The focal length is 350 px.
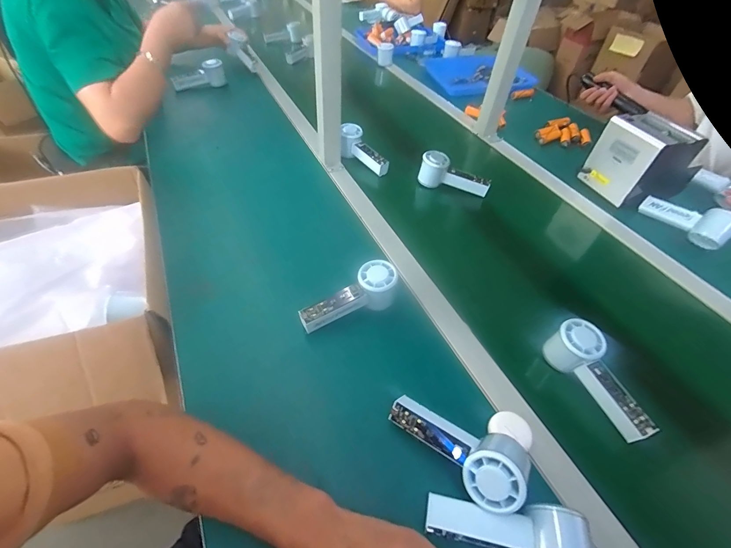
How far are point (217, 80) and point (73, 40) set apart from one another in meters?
0.41

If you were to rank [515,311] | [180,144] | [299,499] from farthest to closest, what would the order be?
[515,311], [180,144], [299,499]

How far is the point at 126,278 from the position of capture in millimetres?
646

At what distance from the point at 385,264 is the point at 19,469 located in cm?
41.2

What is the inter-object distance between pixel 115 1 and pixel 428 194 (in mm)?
934

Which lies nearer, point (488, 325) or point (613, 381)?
point (613, 381)

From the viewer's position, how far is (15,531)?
0.23m

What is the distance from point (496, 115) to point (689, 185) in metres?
0.45

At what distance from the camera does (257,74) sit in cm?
109.9

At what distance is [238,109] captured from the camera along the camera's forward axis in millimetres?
1063

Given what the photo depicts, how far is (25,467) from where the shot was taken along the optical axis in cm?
24.5

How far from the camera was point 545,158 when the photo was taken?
91.3 centimetres

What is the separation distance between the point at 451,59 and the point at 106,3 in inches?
40.51

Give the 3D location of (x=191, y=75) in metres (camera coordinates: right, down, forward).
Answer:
(-0.515, -0.589, 1.042)

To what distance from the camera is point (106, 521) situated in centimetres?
88.7

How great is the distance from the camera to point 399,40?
1.41 meters

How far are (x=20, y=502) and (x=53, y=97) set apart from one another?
986 mm

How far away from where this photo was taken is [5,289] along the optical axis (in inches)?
23.13

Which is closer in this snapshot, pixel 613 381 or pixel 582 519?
pixel 582 519

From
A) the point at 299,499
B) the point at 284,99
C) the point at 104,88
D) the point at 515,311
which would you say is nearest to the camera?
the point at 299,499

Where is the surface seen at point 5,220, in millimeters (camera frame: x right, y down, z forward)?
(-668, -99, 651)

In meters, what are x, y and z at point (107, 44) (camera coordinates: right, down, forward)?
(-0.545, -0.487, 0.744)
